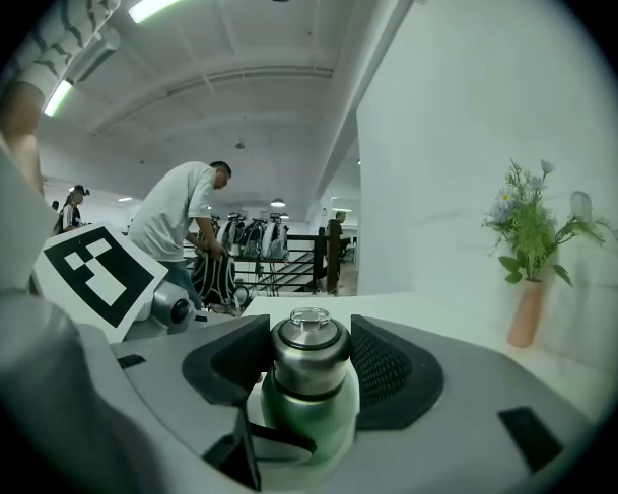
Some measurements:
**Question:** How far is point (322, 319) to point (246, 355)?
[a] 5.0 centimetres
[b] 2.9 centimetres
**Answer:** a

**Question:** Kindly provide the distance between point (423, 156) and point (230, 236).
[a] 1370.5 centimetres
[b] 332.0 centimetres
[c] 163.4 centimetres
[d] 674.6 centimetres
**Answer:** c

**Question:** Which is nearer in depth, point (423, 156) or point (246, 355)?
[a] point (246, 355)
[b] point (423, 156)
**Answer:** a

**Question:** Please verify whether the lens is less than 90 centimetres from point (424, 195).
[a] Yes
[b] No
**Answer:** a

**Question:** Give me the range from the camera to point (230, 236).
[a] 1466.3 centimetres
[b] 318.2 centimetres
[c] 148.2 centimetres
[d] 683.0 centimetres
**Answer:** c

